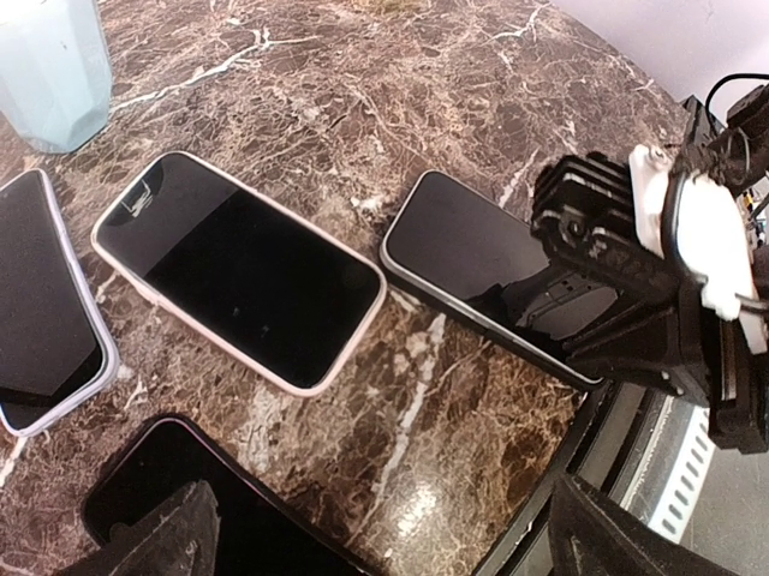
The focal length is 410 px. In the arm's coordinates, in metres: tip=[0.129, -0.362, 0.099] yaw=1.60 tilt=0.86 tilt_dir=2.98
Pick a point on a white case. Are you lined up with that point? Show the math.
White case: pixel (111, 363)
Going straight down, the gripper lands at: (341, 488)
Error right in the picture ≈ -0.110 m
Error up in the picture ≈ 0.048 m
Picture right, in the arm's axes = (cos(yaw), sin(yaw)) = (cos(1.60), sin(1.60)) = (-0.029, 1.000)
Picture up, in the arm's axes = (-sin(yaw), cos(yaw)) = (-1.000, -0.029)
Move = error right * picture right + error up * picture up = -0.110 * (-0.029, 1.000) + 0.048 * (-1.000, -0.029) = (-0.045, -0.111) m
Target = tip + move = (0.129, -0.362) + (-0.045, -0.111) = (0.084, -0.473) m
Length of the move = sqrt((-0.045)^2 + (-0.111)^2) = 0.120 m
Lined up (within 0.02 m)? 0.120 >= 0.02, so no
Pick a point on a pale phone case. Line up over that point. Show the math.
Pale phone case: pixel (156, 299)
Going straight down, the gripper lands at: (341, 488)
Error right in the picture ≈ -0.092 m
Error up in the picture ≈ 0.082 m
Picture right, in the arm's axes = (cos(yaw), sin(yaw)) = (cos(1.60), sin(1.60)) = (-0.029, 1.000)
Picture up, in the arm's axes = (-sin(yaw), cos(yaw)) = (-1.000, -0.029)
Move = error right * picture right + error up * picture up = -0.092 * (-0.029, 1.000) + 0.082 * (-1.000, -0.029) = (-0.079, -0.094) m
Target = tip + move = (0.129, -0.362) + (-0.079, -0.094) = (0.050, -0.456) m
Length of the move = sqrt((-0.079)^2 + (-0.094)^2) = 0.123 m
Lined up before the move (within 0.02 m)? 0.123 >= 0.02, so no
